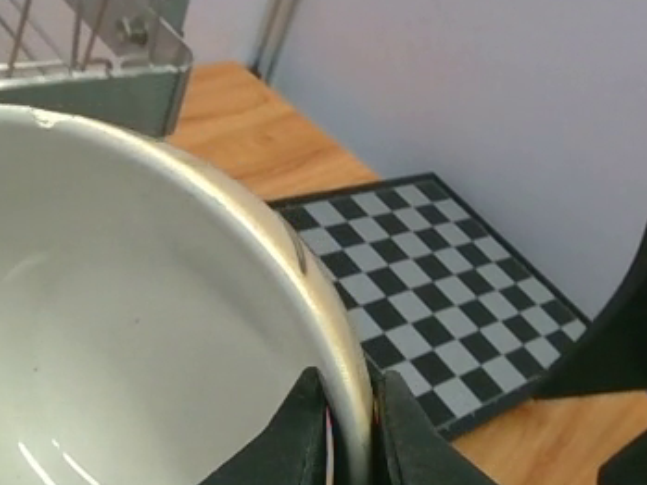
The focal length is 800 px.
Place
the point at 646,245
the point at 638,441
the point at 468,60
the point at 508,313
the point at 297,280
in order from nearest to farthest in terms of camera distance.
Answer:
the point at 297,280 → the point at 638,441 → the point at 646,245 → the point at 508,313 → the point at 468,60

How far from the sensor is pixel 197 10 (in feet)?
3.19

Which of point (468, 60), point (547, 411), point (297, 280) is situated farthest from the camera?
point (468, 60)

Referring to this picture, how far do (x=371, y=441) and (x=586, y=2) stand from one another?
2.651 ft

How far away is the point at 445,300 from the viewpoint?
0.82 m

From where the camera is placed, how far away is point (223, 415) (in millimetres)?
169

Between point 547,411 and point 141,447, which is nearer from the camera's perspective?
point 141,447

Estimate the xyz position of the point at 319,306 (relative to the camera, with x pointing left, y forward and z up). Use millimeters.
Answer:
(0, 114, -9)

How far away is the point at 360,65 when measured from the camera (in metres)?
1.03

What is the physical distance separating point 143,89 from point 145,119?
1.4 centimetres

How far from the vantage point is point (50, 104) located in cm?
25.6

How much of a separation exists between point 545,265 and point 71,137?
87.4cm

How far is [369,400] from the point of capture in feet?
0.40

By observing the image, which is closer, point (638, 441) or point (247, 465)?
point (247, 465)

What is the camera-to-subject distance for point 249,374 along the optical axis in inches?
6.54

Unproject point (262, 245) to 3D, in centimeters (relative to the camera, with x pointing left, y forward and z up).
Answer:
(0.8, 11.3, -0.1)

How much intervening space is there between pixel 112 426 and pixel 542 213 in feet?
2.66

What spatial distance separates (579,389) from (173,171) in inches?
14.73

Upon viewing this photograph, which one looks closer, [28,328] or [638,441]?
[28,328]

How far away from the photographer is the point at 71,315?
0.18m

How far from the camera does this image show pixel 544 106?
889mm

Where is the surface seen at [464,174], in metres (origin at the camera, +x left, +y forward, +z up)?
(-0.173, 0.980, 0.082)

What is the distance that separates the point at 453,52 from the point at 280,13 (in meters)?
0.25
